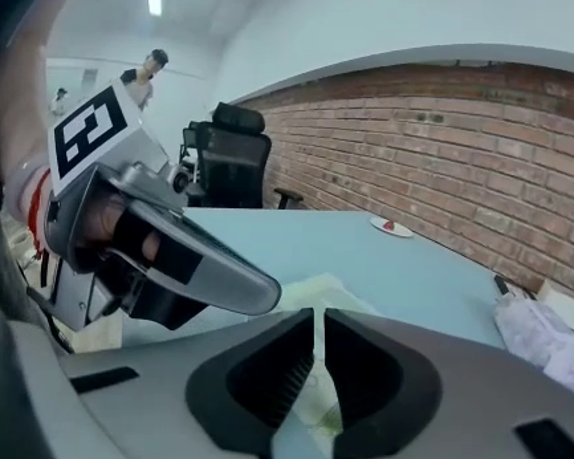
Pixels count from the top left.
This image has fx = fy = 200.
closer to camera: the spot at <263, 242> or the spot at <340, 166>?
The spot at <263, 242>
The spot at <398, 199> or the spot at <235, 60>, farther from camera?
The spot at <235, 60>
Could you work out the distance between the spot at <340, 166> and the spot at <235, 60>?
2.770 meters
